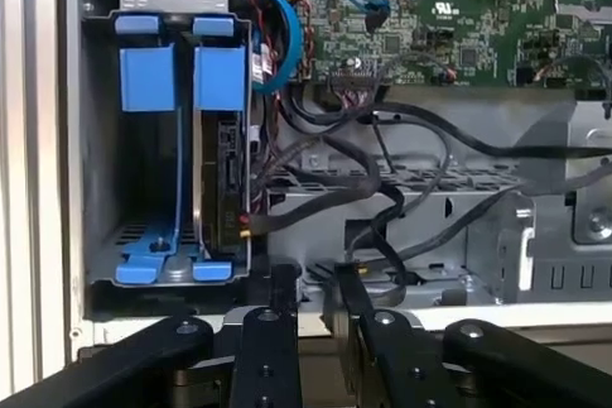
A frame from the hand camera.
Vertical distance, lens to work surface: 0.356 metres
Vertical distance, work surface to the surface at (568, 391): 0.280 metres
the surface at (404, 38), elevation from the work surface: 0.000 metres
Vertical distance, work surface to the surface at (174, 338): 0.256 metres
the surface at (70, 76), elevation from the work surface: 0.159 metres
